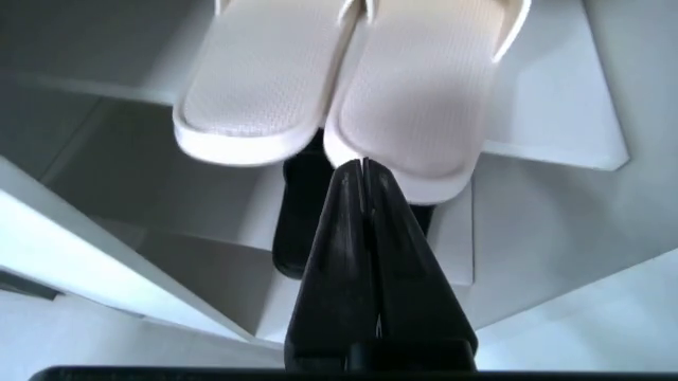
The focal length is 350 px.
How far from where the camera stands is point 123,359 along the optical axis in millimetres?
676

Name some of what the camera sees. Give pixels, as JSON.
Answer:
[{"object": "white slippers", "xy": [424, 95]}]

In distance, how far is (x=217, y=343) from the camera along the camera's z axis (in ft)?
2.233

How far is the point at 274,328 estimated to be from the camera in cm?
55.6
